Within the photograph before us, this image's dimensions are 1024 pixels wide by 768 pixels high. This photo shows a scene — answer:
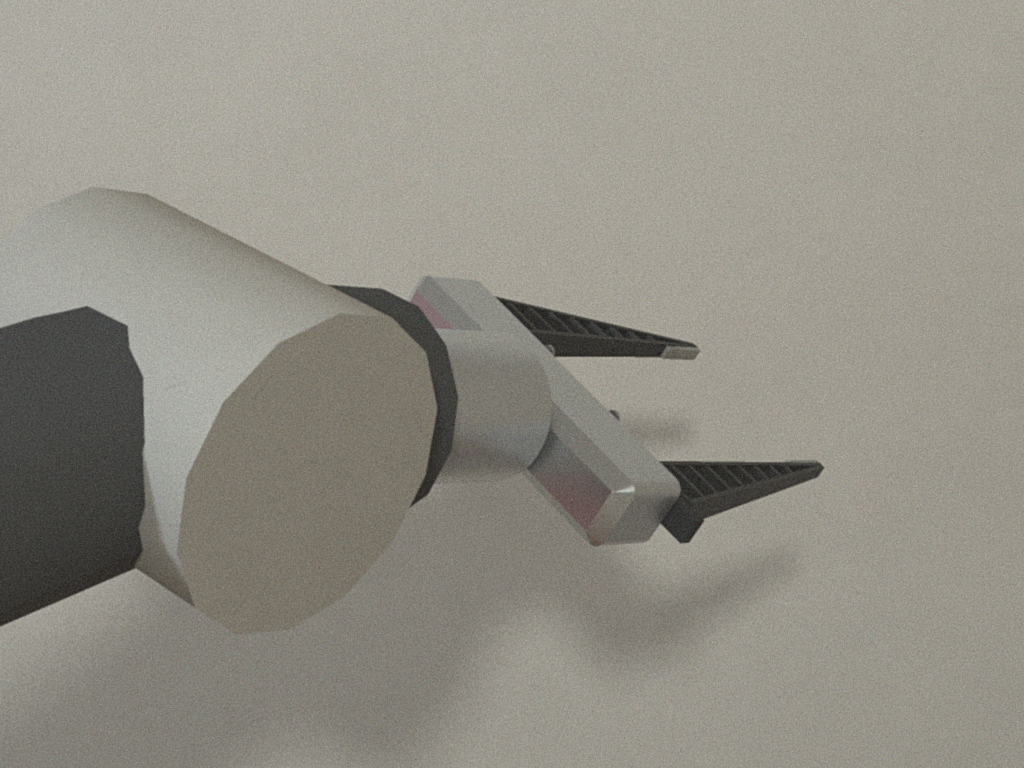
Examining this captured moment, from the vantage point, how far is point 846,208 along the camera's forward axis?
0.93m

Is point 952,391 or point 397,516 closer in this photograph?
point 397,516

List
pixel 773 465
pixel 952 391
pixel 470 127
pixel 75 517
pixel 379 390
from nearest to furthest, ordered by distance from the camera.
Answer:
1. pixel 75 517
2. pixel 379 390
3. pixel 773 465
4. pixel 470 127
5. pixel 952 391

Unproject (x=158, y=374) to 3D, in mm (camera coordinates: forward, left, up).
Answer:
(506, 85, 2)

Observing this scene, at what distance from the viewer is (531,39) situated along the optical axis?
2.888ft

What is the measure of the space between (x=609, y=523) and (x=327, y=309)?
0.15 meters

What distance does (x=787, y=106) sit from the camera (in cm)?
90.5

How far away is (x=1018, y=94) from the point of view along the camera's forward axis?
35.82 inches

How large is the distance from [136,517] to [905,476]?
58.0 cm

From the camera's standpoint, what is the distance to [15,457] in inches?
18.85

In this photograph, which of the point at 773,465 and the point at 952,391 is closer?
the point at 773,465

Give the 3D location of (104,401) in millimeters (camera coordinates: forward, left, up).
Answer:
(499, 97, -4)

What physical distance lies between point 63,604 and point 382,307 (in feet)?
1.59

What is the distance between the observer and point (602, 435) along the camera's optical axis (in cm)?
64.9

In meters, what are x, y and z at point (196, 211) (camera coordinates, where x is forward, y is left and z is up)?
(0.911, 0.137, 0.075)

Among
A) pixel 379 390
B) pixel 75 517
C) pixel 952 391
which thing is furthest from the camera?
pixel 952 391

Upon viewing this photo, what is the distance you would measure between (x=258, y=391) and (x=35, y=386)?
52 mm

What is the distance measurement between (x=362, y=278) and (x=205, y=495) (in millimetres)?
439

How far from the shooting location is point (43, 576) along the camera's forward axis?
0.49 m

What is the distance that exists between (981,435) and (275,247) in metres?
0.35

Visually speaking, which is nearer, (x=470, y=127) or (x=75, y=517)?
(x=75, y=517)

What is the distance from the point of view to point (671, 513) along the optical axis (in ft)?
2.16

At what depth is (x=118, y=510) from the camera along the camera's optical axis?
1.640 ft
